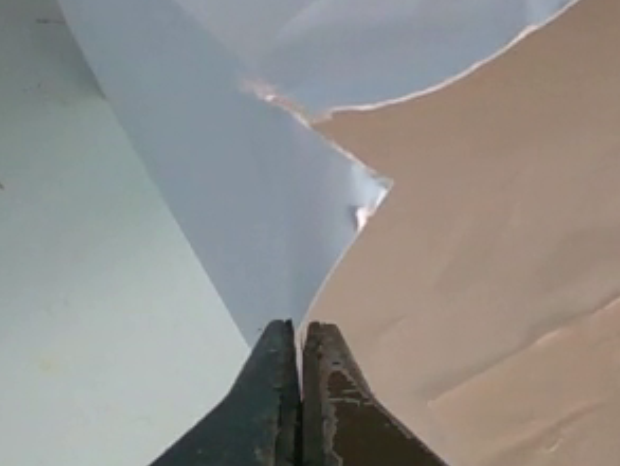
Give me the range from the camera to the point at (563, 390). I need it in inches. 8.6
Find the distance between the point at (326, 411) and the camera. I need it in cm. 10.2
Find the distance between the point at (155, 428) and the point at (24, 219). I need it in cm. 9.6
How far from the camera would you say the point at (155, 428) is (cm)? 35.4
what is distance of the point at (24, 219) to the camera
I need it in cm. 35.3
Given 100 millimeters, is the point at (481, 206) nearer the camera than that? No.
